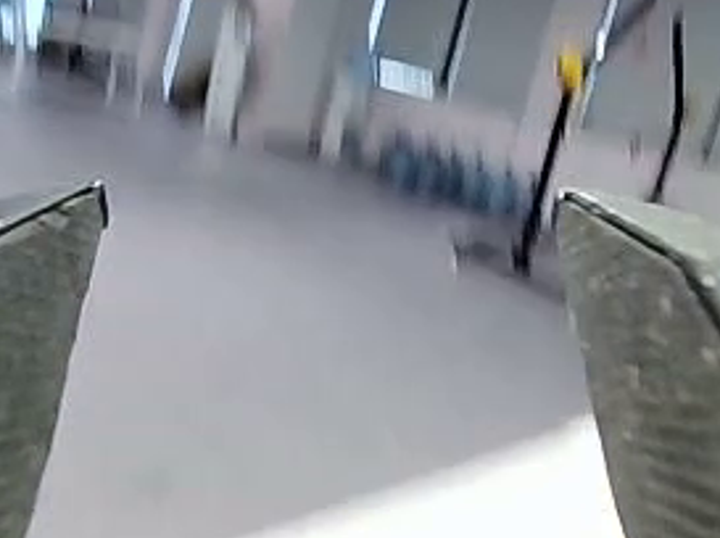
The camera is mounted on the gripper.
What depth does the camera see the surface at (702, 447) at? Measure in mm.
66
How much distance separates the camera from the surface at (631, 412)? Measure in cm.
7.8
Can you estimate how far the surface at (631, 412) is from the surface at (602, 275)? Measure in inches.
0.6
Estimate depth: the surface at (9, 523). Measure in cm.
7.7
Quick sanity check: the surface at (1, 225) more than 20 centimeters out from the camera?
nope
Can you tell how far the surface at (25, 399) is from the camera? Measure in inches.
3.1
